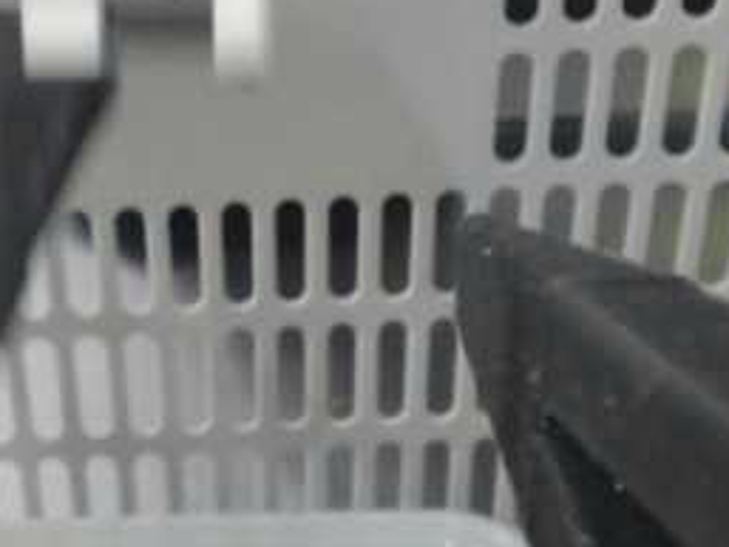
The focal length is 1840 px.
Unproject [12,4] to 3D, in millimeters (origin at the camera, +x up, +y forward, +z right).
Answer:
(42, 283, -55)

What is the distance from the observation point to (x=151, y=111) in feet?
1.28

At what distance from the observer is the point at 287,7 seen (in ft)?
1.26

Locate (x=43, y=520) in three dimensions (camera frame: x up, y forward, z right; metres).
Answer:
(-0.059, 0.438, -0.076)

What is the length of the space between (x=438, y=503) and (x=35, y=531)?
0.330 feet

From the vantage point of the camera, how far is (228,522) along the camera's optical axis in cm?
44.1

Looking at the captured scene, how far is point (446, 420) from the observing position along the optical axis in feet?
1.45

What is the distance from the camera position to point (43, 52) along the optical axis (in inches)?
10.98

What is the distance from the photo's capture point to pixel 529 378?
13.8 centimetres

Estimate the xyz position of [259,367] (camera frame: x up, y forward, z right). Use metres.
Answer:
(-0.022, 0.428, -0.024)

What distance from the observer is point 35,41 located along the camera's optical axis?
0.912ft

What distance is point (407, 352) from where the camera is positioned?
0.43 metres

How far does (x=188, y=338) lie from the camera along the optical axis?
0.42m
